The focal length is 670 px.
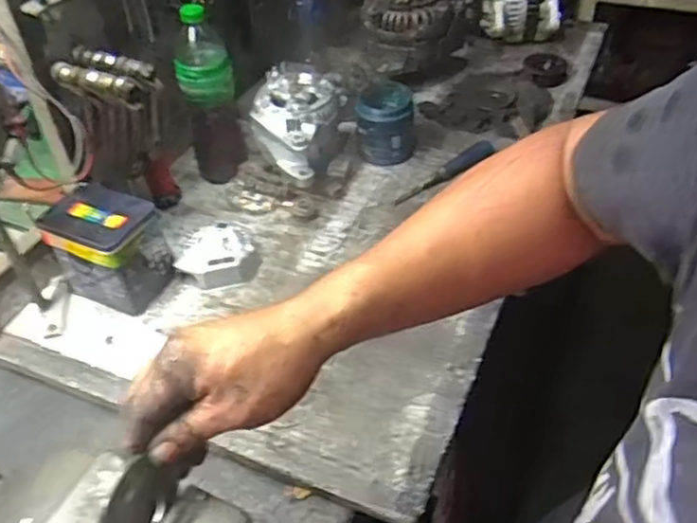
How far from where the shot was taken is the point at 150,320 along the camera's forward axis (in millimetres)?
877

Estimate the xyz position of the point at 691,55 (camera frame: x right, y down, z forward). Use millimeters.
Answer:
(1004, -603, 1955)

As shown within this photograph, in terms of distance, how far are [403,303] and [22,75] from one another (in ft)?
2.021

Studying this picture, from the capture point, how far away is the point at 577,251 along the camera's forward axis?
47.6 centimetres

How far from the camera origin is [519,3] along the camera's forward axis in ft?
4.184

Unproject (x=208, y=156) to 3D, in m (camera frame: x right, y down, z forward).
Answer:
(-0.239, -0.179, 1.141)

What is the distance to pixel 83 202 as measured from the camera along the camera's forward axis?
2.801ft

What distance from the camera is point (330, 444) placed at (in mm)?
733

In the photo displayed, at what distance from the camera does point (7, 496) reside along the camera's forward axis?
1.544 ft

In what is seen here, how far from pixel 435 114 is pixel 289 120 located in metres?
0.315

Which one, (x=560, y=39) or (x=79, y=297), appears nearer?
(x=79, y=297)

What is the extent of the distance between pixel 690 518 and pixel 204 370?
0.864 feet

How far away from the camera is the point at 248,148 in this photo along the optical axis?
3.846 ft

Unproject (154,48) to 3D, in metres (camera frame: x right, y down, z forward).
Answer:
(-0.284, -0.312, 0.978)

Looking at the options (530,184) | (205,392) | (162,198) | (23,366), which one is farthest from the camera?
(162,198)

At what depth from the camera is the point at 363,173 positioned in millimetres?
1067

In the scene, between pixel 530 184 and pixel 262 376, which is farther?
pixel 530 184

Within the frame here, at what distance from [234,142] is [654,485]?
3.180 feet

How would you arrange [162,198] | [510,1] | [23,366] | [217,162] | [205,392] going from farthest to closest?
[510,1] → [217,162] → [162,198] → [23,366] → [205,392]

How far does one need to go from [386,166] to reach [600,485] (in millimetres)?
756

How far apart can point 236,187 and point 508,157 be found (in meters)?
0.637

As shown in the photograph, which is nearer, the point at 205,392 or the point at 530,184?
the point at 205,392

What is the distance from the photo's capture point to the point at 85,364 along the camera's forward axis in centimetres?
83.4
